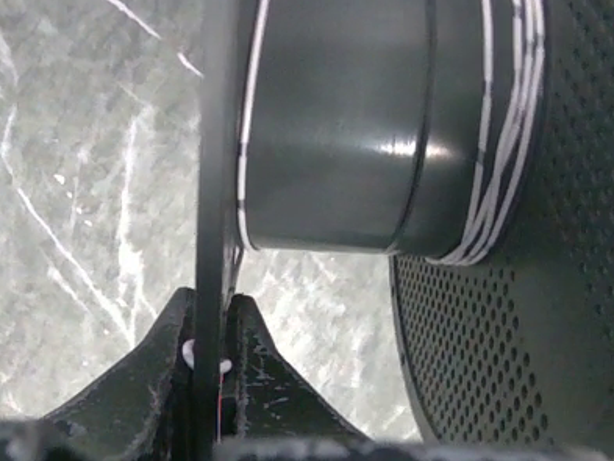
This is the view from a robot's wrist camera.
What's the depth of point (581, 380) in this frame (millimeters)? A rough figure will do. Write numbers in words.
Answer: One hundred twenty-six millimetres.
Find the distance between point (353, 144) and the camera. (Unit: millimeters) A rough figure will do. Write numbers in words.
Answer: One hundred forty-one millimetres.
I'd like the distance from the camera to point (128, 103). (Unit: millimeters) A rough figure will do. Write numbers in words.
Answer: Three hundred ninety-one millimetres.
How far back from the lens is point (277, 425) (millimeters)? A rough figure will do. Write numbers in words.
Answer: Seventy-eight millimetres.
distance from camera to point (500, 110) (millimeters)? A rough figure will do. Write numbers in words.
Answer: One hundred forty-two millimetres.
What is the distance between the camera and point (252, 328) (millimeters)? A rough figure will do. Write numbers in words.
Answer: One hundred sixteen millimetres.
